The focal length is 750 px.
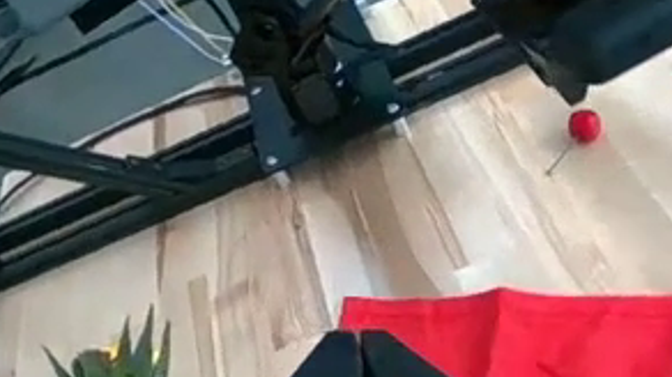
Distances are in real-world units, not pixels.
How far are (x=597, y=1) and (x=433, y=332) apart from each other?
0.700 ft

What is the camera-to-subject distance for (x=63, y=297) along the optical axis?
628 mm

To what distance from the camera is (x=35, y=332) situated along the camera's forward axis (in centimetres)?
61.0

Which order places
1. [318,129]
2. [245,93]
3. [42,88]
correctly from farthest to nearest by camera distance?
1. [42,88]
2. [245,93]
3. [318,129]

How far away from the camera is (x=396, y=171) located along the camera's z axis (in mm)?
591

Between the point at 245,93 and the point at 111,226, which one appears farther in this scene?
the point at 245,93

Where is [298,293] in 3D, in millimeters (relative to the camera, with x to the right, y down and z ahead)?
(-28, 76, 538)

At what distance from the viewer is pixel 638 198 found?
49.0 centimetres

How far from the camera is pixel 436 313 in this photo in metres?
0.480

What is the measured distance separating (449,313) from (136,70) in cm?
234.8

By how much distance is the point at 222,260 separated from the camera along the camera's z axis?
58.9 centimetres

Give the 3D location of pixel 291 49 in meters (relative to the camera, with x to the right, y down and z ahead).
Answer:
(-0.034, -0.102, 0.557)

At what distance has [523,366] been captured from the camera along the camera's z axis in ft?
1.412

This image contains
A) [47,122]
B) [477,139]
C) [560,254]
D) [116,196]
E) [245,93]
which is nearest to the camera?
[560,254]

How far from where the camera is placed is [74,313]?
0.609 meters

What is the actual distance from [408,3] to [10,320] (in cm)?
47.7

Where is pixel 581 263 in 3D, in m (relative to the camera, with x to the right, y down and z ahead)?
(0.151, 0.047, 0.472)

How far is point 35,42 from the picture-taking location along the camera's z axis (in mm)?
3137

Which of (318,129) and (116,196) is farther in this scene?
(116,196)

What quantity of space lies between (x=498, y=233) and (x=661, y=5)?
0.606ft

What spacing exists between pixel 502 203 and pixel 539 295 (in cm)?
8.8

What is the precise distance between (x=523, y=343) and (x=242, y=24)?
0.982 ft

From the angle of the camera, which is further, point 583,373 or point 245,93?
point 245,93
